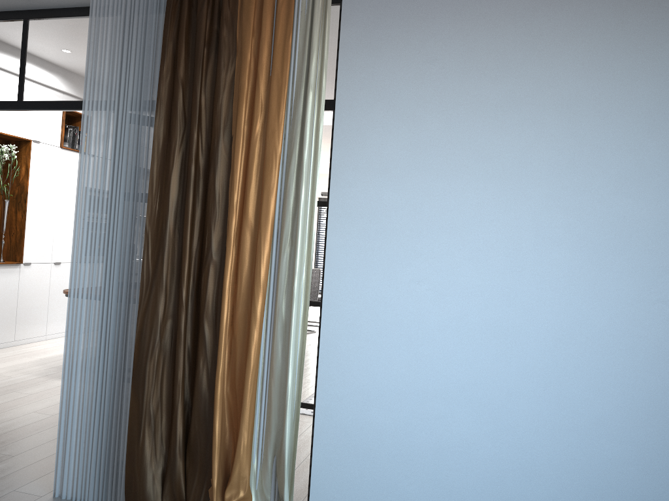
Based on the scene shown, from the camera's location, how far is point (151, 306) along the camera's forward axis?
2.74m

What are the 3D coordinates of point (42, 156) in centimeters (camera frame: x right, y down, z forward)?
(-348, -94, 691)

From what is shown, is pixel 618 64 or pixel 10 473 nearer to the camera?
pixel 618 64

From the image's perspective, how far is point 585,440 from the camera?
2.40 m

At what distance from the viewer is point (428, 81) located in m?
2.63

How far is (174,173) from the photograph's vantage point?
2784 millimetres

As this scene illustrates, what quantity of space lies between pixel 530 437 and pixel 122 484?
1.99 m

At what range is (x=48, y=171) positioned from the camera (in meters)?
7.00

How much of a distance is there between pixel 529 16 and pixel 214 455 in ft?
7.88

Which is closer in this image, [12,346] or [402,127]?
[402,127]

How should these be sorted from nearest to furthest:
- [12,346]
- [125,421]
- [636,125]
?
[636,125]
[125,421]
[12,346]

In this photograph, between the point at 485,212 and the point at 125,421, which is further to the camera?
the point at 125,421

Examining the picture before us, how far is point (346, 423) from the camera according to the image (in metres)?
2.68

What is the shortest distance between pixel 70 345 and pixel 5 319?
4.21 meters

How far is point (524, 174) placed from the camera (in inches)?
98.6

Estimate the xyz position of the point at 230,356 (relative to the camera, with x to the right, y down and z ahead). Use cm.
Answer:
(-49, 58, 275)

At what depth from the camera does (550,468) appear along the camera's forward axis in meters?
2.44

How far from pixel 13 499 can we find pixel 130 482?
0.78 m

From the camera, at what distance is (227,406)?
2.74 m

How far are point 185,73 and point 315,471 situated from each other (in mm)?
2001

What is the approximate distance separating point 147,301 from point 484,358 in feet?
5.16

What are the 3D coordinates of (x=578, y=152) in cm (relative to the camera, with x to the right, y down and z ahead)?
(103, -35, 245)

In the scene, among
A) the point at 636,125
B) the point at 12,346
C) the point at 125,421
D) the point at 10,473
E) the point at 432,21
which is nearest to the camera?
the point at 636,125
